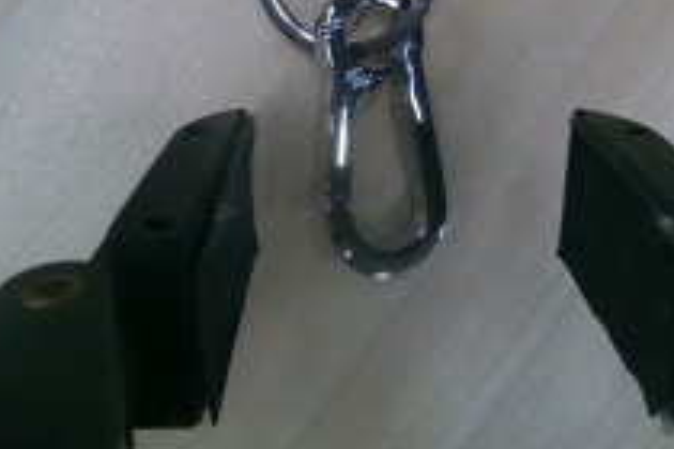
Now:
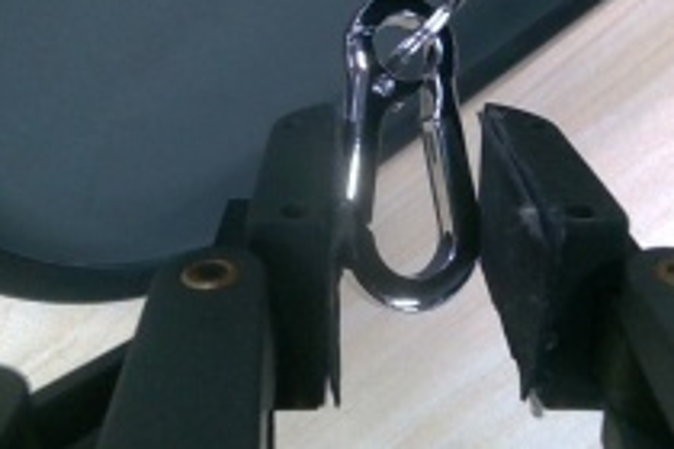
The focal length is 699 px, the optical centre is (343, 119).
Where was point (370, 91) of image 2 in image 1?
moved
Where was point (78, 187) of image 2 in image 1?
out of view
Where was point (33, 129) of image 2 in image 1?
out of view
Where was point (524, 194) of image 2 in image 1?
on the gripper
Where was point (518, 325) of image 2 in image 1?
on the gripper
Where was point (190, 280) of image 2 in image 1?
on the gripper
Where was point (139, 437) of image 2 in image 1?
on the gripper
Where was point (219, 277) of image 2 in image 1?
on the gripper
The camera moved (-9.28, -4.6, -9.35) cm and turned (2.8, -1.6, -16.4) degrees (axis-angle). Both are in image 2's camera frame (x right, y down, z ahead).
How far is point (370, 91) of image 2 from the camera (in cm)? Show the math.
Same point in image 1: it moved, so can't triangulate
Estimated depth ≈ 10.3 cm
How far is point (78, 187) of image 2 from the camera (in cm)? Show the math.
Same point in image 1: out of view, so can't triangulate
Estimated depth ≈ 19.7 cm
